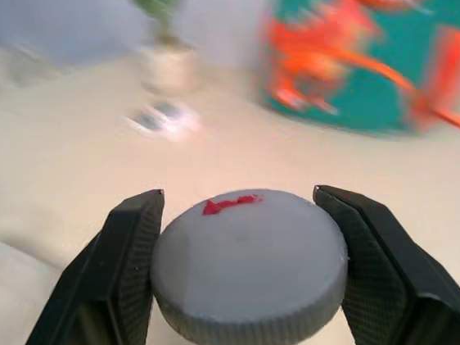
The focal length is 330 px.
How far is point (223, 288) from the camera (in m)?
0.066
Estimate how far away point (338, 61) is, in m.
0.415
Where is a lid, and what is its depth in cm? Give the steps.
Pixel: (248, 267)
Edge pixels: (152, 272), (347, 272)
Apparent span = 347 - 152 = 195 px
Physical span ≈ 4.3 cm
Distance = focal length × physical span / apparent span = 330 × 4.3 / 195 = 7.3 cm
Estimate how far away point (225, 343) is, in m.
0.062
